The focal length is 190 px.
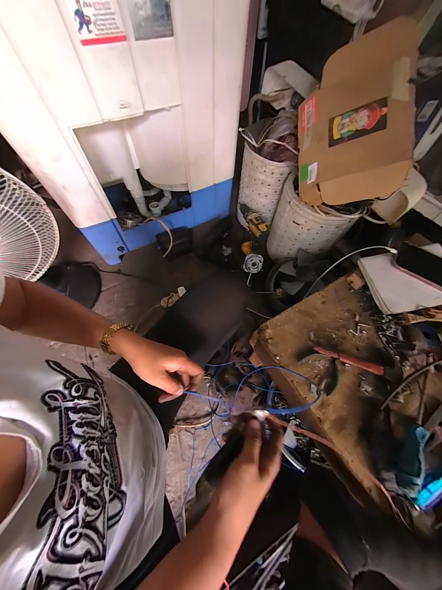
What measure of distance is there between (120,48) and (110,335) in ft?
2.138

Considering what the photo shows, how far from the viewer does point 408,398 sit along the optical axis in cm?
39.6

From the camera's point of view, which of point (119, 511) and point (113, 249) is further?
point (113, 249)

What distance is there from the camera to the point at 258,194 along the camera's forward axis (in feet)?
2.741

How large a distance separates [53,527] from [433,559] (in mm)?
480

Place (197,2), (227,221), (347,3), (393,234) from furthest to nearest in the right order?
(227,221) → (393,234) → (347,3) → (197,2)

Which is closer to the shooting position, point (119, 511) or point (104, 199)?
point (119, 511)

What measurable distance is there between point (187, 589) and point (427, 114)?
966mm

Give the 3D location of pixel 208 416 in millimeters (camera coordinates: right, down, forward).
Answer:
(-40, 402, 647)

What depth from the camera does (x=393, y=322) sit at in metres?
0.447

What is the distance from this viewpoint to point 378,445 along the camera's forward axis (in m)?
0.346

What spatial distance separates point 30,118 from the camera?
0.463 m

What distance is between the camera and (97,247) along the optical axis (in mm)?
829

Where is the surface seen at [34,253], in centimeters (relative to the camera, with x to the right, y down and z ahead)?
(-53.3, -12.0, 55.7)

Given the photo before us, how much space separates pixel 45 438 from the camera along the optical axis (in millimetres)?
170

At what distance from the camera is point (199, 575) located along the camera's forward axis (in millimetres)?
196

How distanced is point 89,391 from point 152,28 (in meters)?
0.762

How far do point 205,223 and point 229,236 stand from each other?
0.493 ft

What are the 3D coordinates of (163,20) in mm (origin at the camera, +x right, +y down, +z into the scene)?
(-133, -637, 453)

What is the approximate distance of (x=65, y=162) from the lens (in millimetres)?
549

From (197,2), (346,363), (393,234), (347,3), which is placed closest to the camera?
(346,363)

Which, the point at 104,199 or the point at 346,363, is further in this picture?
the point at 104,199

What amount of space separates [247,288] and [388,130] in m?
0.617
